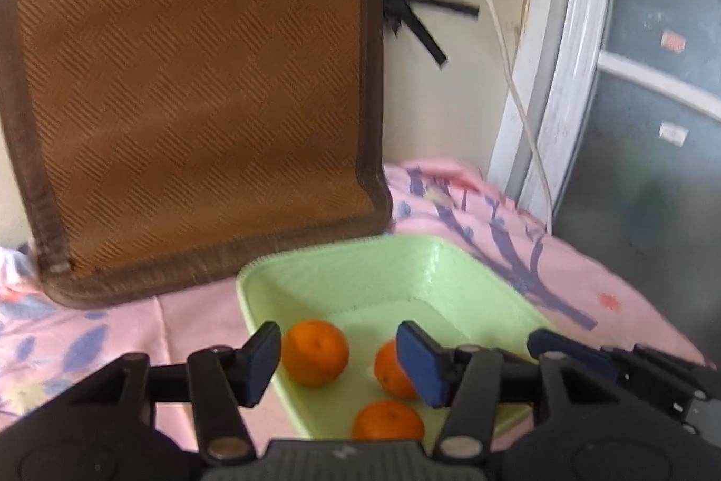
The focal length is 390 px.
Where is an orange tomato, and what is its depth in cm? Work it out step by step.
Position in the image: (315, 348)
Endpoints: (314, 386), (316, 320)
Size in the image = sqrt((316 - 314)**2 + (386 - 320)**2) = 66 px
True size ~ 4.1 cm
Distance from the camera = focal length * true size / size in the image = 390 * 4.1 / 66 = 24.2 cm
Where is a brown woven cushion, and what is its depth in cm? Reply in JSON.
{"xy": [186, 69], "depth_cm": 30.2}
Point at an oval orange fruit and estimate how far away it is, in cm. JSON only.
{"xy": [388, 420], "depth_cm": 18.2}
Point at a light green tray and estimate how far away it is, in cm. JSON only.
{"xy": [362, 286], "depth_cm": 30.0}
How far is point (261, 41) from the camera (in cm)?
32.2
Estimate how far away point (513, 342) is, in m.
0.245
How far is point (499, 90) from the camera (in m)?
0.542
